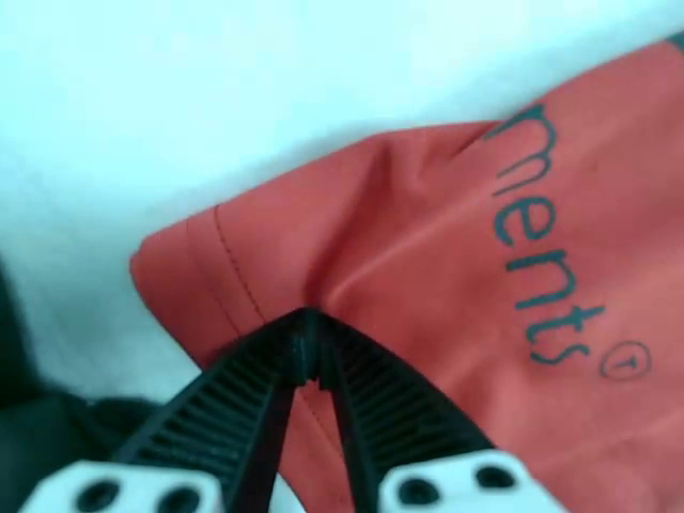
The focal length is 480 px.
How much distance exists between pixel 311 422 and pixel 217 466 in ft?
0.176

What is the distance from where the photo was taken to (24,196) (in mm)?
105

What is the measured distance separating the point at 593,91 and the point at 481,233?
37mm

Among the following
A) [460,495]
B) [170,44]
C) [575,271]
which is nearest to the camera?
[460,495]

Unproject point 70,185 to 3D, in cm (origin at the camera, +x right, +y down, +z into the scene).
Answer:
(-5.8, -1.5, 10.4)

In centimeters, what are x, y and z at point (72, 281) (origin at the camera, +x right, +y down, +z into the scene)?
(-6.4, 0.6, 11.4)

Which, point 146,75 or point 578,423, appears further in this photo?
point 578,423

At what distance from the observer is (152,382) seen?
12.8 cm

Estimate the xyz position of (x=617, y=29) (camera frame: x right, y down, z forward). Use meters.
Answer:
(0.054, -0.044, 0.094)

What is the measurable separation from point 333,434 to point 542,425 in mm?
58

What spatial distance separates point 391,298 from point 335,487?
6.3cm

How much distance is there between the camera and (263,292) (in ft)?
0.374

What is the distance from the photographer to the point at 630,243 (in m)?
0.114

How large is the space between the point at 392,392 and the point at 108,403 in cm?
8.3

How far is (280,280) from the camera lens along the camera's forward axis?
113 millimetres

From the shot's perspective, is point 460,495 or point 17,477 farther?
point 17,477

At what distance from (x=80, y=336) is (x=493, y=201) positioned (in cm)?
10.5

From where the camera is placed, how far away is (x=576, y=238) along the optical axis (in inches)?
4.47

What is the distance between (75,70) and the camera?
0.094 meters

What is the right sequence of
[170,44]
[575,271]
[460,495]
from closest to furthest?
[460,495] → [170,44] → [575,271]

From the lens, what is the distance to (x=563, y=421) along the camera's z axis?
13.4cm

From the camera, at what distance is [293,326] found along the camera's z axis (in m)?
0.113

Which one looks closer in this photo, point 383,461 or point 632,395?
point 383,461
